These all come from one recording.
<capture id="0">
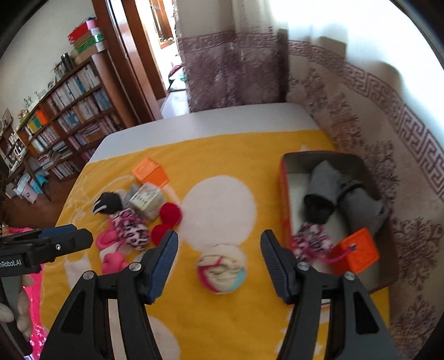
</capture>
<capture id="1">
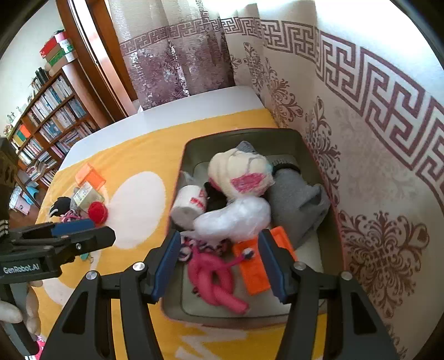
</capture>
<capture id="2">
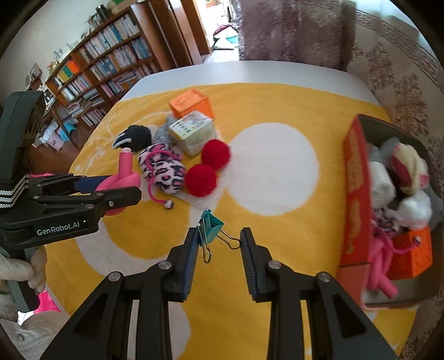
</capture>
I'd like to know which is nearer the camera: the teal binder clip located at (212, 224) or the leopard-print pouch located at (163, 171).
The teal binder clip
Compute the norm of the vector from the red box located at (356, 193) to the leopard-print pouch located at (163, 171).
About 9 in
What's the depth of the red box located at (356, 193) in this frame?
About 6 in
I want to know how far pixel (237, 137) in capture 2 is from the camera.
About 10 in
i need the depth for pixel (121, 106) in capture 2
About 16 in
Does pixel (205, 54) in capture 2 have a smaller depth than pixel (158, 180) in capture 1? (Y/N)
N
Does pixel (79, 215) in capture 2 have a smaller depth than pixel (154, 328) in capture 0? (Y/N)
Y
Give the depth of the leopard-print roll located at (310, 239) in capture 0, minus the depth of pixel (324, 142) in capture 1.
2 in
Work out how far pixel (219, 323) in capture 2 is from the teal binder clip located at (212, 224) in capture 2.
About 5 in
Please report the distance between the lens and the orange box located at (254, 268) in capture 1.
About 5 in
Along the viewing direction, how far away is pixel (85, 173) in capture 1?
About 11 in
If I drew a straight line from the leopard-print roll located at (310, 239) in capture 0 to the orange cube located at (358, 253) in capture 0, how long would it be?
About 3 in
